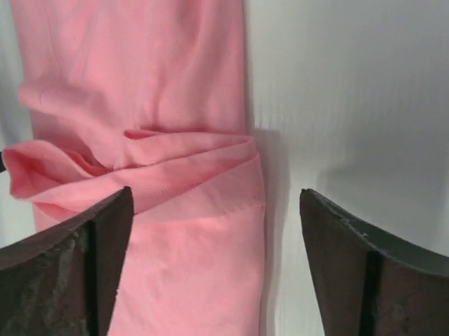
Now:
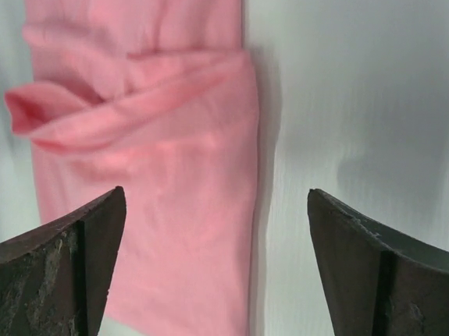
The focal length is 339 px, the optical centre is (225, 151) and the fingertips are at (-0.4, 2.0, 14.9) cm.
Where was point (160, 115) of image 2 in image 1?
[162, 192]
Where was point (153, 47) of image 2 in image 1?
[152, 122]
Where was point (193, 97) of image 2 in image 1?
[196, 179]
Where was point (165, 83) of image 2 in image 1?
[166, 161]
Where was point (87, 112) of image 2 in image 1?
[87, 181]
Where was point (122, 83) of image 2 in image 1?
[122, 154]
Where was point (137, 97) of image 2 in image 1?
[138, 172]
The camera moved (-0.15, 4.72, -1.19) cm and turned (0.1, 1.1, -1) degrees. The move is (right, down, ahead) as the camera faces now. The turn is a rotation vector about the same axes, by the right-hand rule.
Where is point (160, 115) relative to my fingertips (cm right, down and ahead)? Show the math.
Same point in image 1: (162, 192)
Lens distortion: small
Corrected for the turn = (162, 192) rotated by (-0.1, -1.1, 1) degrees = (155, 192)
Shift in y = 192 - 115 = 77 px
Pixels from centre = 192 - 151 = 41 px
Depth = (focal length · move down - pixels from centre · move ahead) / shift = (339 · 4.72 - 41 · (-1.19)) / 77 = (1600.08 - (-48.79)) / 77 = 1648.87 / 77 = 21.4 cm
Right of the camera = (x - centre x) · depth / focal length = (160 - 225) · 21.4 / 339 = -4.1 cm
Down from the camera = (y - centre y) · depth / focal length = (115 - 151) · 21.4 / 339 = -2.3 cm
From the fingertips = (right, down, depth) - fingertips = (-4.1, -2.3, 21.4) - (-0.4, 2.0, 14.9) = (-3.7, -4.3, 6.5) cm
Between the fingers? no
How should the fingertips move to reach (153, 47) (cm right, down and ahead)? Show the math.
Same point in image 1: (152, 122)
Lens distortion: small
Corrected for the turn = (152, 122) rotated by (-0.1, -1.1, 1) degrees = (146, 121)
Shift in y = 121 - 47 = 74 px
Pixels from centre = 121 - 151 = -30 px
Depth = (focal length · move down - pixels from centre · move ahead) / shift = (339 · 4.72 - (-30) · (-1.19)) / 74 = (1600.08 - 35.7) / 74 = 1564.38 / 74 = 21.1 cm
Right of the camera = (x - centre x) · depth / focal length = (153 - 225) · 21.1 / 339 = -4.5 cm
Down from the camera = (y - centre y) · depth / focal length = (47 - 151) · 21.1 / 339 = -6.5 cm
From the fingertips = (right, down, depth) - fingertips = (-4.5, -6.5, 21.1) - (-0.4, 2.0, 14.9) = (-4.1, -8.5, 6.2) cm
Between the fingers? no
